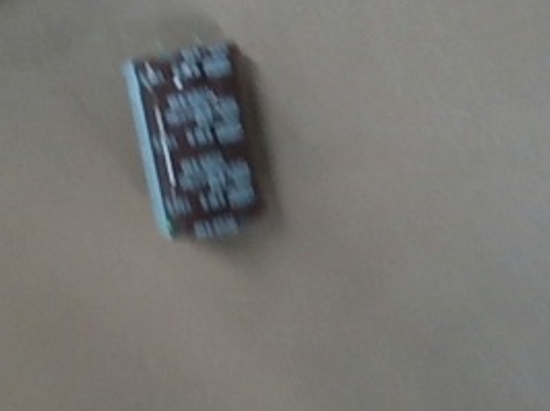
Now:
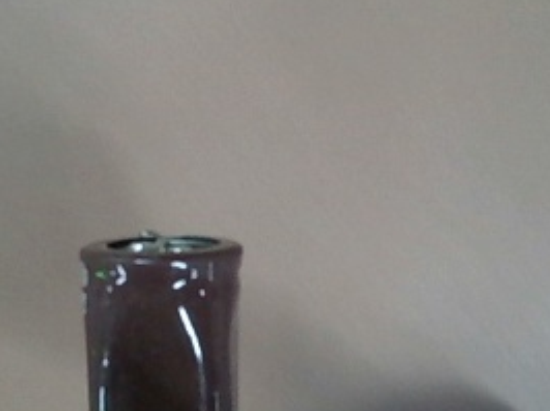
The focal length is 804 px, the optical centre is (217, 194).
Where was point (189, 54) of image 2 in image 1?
out of view
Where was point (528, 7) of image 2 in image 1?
out of view
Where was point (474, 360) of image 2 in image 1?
out of view
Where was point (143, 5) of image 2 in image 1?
out of view
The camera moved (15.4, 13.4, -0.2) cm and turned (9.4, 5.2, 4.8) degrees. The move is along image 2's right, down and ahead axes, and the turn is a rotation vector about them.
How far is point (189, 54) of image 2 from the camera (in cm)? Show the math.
In image 1: out of view, so can't triangulate
Estimated depth ≈ 22.7 cm
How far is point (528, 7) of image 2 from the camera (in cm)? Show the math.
In image 1: out of view, so can't triangulate
Estimated depth ≈ 22.3 cm
